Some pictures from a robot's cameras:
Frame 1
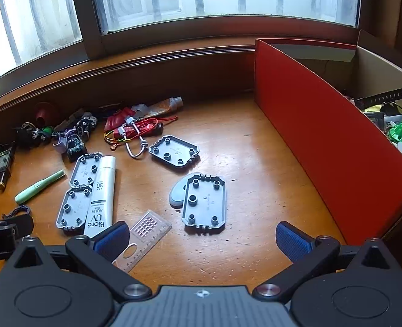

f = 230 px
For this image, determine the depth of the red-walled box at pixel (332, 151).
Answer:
~207 millimeters.
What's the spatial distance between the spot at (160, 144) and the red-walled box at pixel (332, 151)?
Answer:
~232 millimeters.
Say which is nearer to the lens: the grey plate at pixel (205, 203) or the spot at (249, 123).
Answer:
The grey plate at pixel (205, 203).
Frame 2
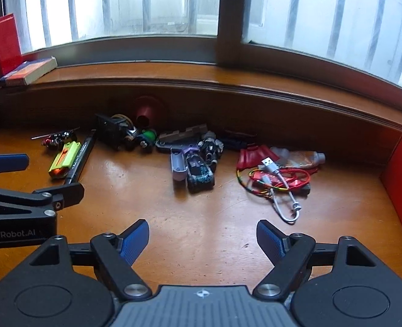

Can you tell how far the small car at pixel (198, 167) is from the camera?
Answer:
~297 millimeters.
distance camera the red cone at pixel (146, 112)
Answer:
~346 millimeters.
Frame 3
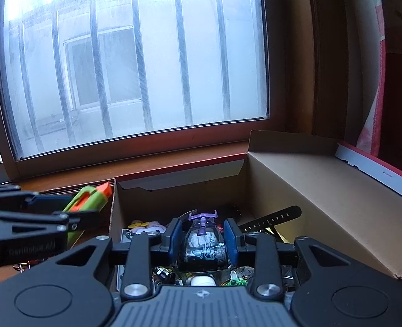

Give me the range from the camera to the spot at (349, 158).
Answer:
~427 millimeters.
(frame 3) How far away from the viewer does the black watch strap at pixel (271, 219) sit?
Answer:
~292 millimeters.
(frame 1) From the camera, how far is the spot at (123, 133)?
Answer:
~344 millimeters.
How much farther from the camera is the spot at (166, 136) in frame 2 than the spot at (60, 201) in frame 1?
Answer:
81 millimeters.
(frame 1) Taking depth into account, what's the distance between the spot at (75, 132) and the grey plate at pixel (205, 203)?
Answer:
~275 millimeters.
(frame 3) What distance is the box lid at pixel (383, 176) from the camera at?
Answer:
~335 millimeters.
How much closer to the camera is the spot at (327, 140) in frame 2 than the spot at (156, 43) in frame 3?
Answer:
206 millimeters.
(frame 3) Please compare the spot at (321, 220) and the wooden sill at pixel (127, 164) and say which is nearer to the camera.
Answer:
The spot at (321, 220).
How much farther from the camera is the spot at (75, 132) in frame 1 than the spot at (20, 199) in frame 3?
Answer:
190 millimeters.
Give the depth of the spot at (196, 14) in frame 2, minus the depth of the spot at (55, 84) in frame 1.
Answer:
90 millimeters.
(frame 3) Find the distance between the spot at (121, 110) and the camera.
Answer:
~595 millimeters.
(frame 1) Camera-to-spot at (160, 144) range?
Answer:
~330 millimeters.
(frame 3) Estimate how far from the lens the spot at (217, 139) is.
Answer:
~531 millimeters.
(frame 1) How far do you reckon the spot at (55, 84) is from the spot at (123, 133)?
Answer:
~205 millimeters.
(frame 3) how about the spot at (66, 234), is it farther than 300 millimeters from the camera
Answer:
No.
